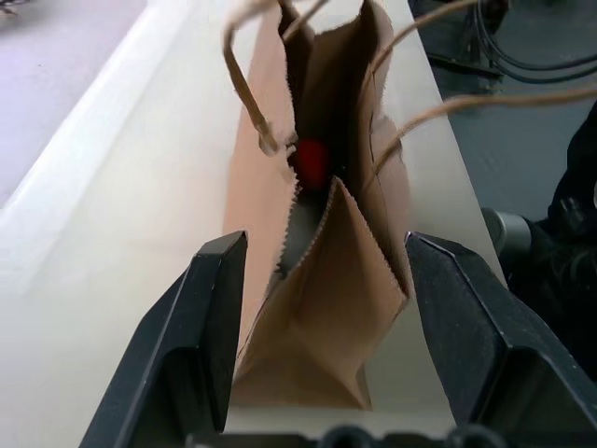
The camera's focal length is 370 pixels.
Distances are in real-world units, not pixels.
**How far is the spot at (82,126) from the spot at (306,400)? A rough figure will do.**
0.29 meters

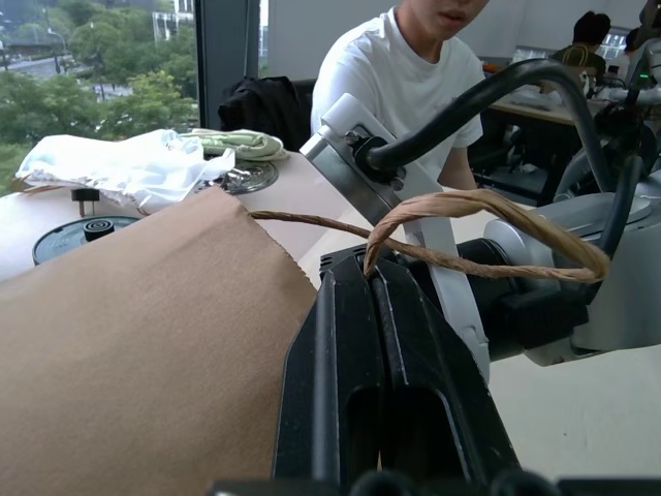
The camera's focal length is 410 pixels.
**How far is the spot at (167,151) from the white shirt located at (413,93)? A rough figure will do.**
0.56 meters

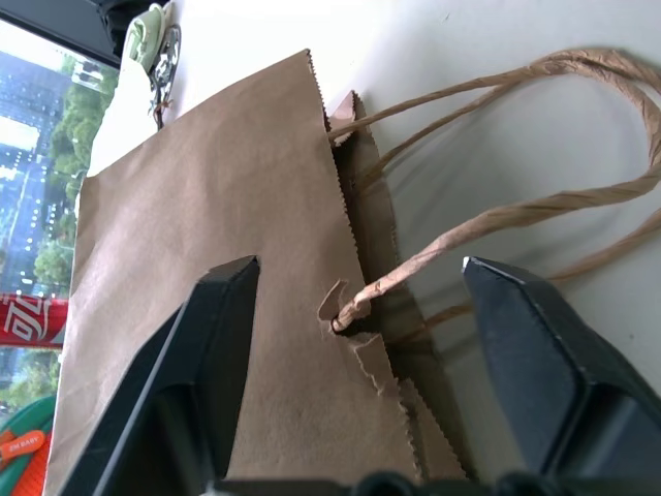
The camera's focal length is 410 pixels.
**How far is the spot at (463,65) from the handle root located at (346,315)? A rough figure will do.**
0.10 meters

